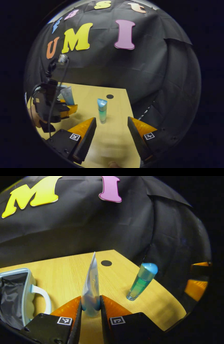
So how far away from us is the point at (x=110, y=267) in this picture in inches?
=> 13.5 inches
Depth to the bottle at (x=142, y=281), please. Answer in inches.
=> 6.3 inches
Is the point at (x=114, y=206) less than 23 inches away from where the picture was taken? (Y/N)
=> Y
